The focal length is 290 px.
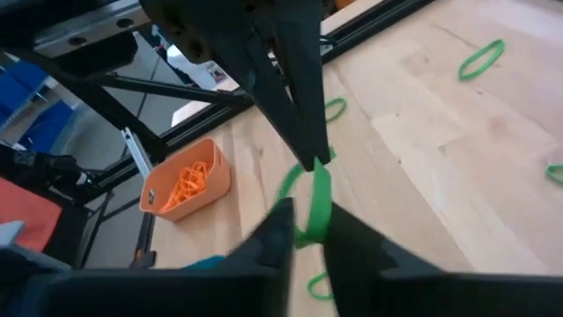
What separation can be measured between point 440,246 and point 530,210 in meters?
0.09

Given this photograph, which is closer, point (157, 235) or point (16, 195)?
point (157, 235)

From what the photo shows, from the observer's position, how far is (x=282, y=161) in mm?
461

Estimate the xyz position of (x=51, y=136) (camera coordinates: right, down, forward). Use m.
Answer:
(-2.758, -0.290, 3.379)

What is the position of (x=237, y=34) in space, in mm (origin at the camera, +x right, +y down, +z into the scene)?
(-16, -44, 100)

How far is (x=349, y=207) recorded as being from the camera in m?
0.35

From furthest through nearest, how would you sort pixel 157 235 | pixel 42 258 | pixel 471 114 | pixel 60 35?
pixel 42 258
pixel 157 235
pixel 471 114
pixel 60 35

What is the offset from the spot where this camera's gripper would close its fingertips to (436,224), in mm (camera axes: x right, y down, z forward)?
(148, 48, 183)

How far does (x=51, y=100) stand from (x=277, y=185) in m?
4.50

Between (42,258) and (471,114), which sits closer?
(471,114)

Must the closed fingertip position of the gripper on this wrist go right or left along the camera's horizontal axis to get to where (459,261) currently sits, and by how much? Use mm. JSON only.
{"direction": "right", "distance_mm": 154}

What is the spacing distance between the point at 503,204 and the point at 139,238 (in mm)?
2074

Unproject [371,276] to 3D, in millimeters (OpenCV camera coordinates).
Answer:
(21, 27, 66)

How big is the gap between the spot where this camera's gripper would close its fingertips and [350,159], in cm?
30.1

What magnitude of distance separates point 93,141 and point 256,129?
3678mm

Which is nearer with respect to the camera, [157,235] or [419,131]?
[419,131]

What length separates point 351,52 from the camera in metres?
0.56

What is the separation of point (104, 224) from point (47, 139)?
6.136 feet

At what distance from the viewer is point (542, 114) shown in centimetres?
30.8

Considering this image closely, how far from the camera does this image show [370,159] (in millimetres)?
381

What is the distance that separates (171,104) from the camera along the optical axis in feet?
9.08

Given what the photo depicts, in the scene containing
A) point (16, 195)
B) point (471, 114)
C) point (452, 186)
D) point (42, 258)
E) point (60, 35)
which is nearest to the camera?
point (60, 35)

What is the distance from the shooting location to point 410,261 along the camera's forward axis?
0.204 ft

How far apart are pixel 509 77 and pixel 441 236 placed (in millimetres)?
233

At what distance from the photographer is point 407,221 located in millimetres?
308

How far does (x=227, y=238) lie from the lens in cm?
41.7

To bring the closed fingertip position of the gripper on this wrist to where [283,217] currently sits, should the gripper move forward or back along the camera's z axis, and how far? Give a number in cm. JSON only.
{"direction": "back", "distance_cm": 2.2}
